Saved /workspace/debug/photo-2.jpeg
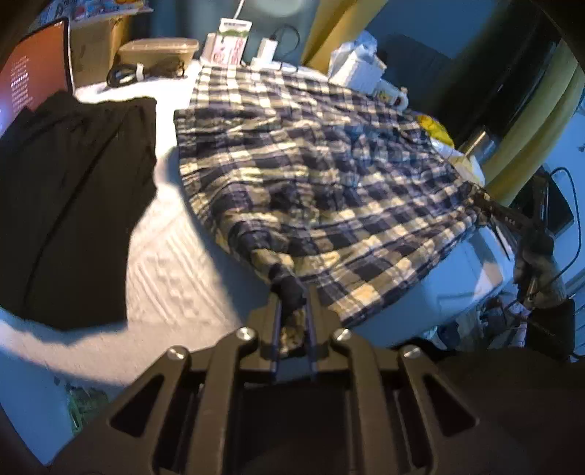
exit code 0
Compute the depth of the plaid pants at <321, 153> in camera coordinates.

about 8.9 inches

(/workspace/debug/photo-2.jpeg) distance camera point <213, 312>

about 5.3 inches

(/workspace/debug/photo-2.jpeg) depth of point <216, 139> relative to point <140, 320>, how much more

about 3.1 inches

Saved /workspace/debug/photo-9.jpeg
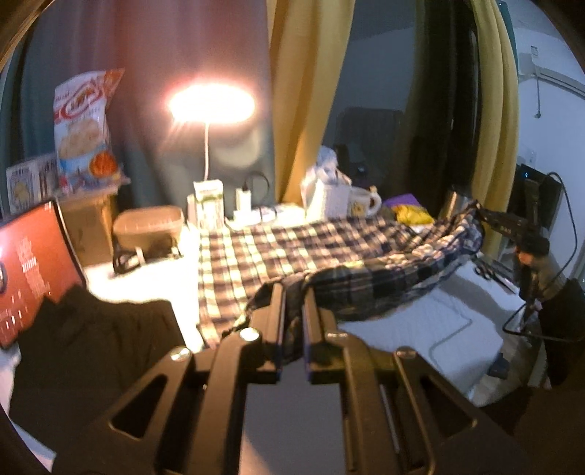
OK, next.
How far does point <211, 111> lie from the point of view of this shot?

about 14.3 inches

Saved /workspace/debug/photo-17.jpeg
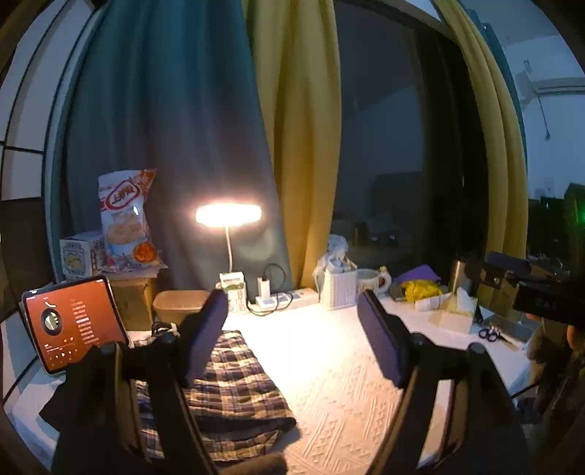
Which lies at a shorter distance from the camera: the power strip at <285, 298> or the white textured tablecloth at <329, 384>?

the white textured tablecloth

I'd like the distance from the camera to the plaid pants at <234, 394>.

about 11.8 inches

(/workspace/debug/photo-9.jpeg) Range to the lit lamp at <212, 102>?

about 13.6 inches

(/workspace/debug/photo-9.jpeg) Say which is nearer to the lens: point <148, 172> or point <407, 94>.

point <148, 172>

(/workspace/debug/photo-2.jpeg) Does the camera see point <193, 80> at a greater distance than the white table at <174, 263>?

yes

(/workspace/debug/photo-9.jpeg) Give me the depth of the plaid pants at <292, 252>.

about 17.8 inches

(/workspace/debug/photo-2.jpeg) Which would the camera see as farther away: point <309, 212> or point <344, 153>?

point <344, 153>

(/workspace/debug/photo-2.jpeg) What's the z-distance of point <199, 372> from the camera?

about 2.4 inches

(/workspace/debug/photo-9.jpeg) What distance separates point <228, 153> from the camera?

about 19.0 inches

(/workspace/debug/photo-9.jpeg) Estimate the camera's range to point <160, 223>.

about 16.5 inches

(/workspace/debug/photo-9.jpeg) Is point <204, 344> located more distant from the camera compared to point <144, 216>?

no

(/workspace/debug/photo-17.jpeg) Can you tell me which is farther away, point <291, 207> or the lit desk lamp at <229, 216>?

point <291, 207>

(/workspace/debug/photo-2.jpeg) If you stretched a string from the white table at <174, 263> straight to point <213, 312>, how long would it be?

about 1.7 inches

